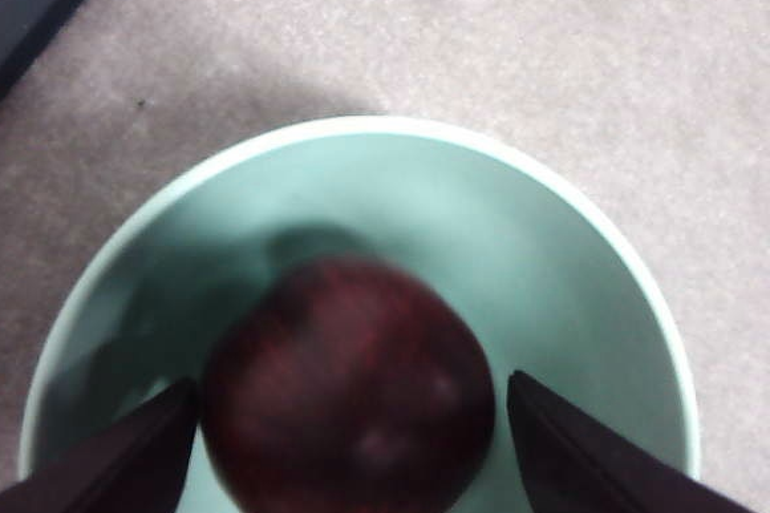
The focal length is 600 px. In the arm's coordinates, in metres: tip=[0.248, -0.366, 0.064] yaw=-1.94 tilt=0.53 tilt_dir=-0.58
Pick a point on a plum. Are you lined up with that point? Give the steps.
Plum: pixel (353, 412)
Where the gripper would land: (360, 391)
Offset right in the image ≈ -0.004 m
Offset up in the image ≈ -0.001 m
Image right, in the arm's axes = (cos(yaw), sin(yaw)) = (cos(-1.94), sin(-1.94)) = (-0.361, -0.933)
Image up, in the arm's axes = (-sin(yaw), cos(yaw)) = (0.933, -0.361)
Move = offset right × image right + offset up × image up = -0.004 × (-0.361, -0.933) + (-0.001) × (0.933, -0.361) = (0.001, 0.004) m
Goal = tip + move = (0.248, -0.366) + (0.001, 0.004) = (0.249, -0.362) m
Length of the move = √(0.001² + 0.004²) = 0.004 m
Lined up (within 0.02 m)? 0.004 < 0.02, so yes
